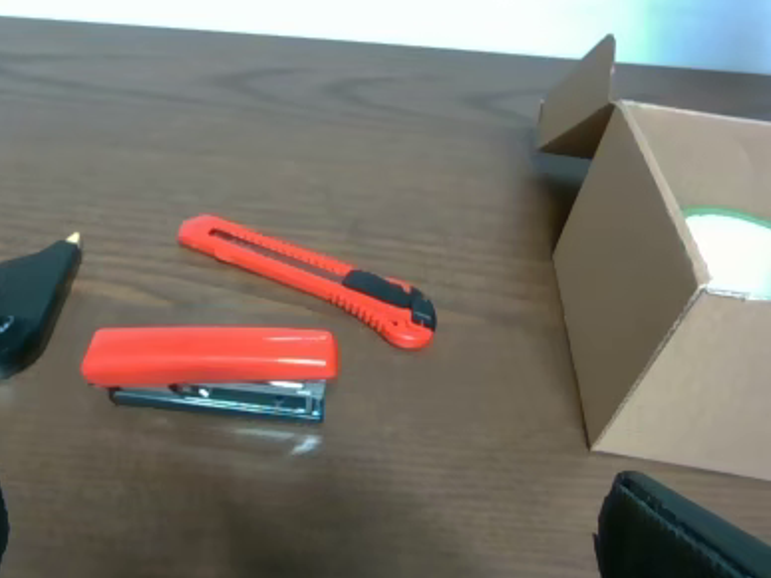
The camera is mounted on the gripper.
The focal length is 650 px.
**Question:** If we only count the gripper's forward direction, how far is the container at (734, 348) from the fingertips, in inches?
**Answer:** Around 5 in to go.

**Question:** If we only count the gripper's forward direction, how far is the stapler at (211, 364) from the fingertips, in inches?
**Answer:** Around 6 in to go.

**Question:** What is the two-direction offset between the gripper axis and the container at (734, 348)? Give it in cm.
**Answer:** Move the gripper 15 cm right and 5 cm down.

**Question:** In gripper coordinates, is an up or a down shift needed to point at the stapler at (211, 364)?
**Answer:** In the gripper's frame, the vertical direction toward the stapler at (211, 364) is down.

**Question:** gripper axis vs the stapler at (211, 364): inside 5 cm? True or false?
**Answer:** false

